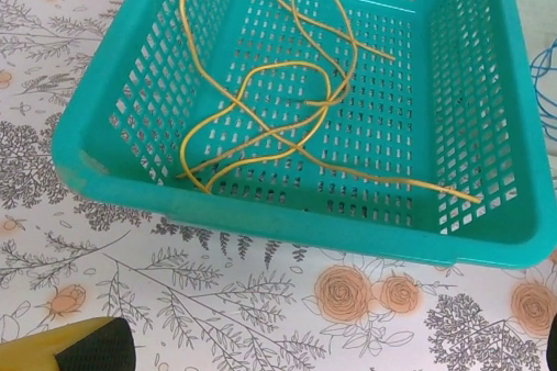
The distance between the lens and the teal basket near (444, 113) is 36.0 centimetres.
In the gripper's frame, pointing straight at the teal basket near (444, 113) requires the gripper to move down.
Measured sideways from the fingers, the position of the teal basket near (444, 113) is 9.1 centimetres to the right.
